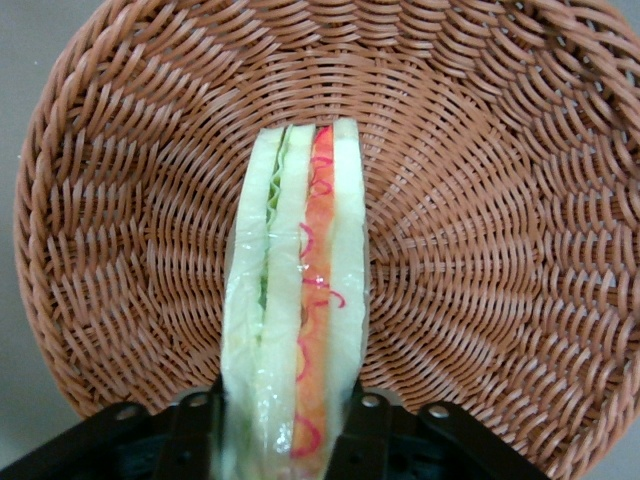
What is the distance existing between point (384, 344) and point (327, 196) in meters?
0.111

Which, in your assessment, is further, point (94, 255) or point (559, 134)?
point (94, 255)

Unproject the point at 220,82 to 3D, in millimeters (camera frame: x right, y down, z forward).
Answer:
(-51, -81, 192)

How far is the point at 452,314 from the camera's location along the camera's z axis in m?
0.208

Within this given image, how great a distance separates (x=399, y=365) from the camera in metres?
0.222

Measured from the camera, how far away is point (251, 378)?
0.390 ft

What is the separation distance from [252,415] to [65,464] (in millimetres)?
47

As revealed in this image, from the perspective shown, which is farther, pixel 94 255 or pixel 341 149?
pixel 94 255

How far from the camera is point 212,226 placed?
0.692 feet

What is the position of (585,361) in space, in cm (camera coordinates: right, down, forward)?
(12.5, 5.6, 18.4)

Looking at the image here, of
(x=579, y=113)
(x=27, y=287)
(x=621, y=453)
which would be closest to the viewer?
(x=579, y=113)

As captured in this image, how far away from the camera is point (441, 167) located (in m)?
0.194

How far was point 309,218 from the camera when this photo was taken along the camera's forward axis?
0.454 feet

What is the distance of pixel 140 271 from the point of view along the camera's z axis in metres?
0.219

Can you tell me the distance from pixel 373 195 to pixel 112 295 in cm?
15.0

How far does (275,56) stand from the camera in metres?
0.187

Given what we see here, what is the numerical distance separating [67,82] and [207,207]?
81 mm

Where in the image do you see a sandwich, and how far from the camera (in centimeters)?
(294, 331), 12.3 centimeters
